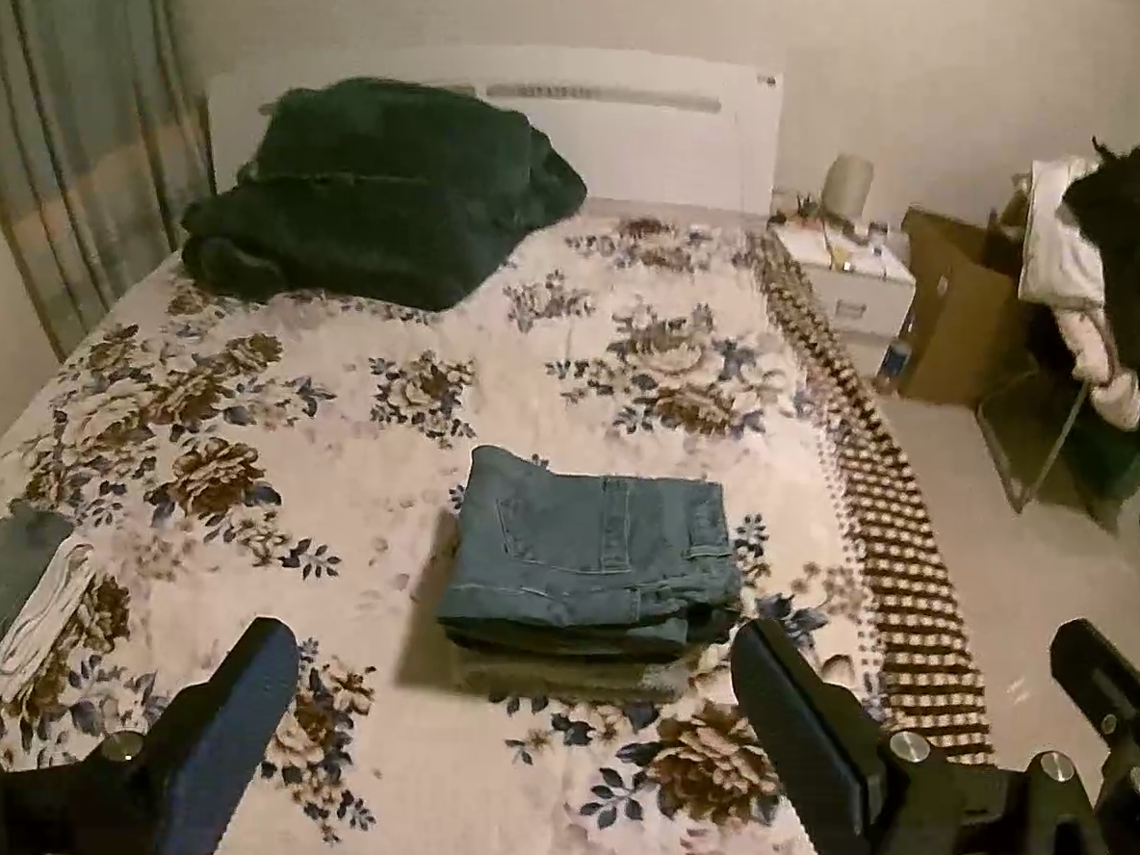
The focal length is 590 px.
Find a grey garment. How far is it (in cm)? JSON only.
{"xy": [563, 566], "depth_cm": 55.7}
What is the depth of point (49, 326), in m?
1.168
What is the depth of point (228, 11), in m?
1.299
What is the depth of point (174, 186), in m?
1.503
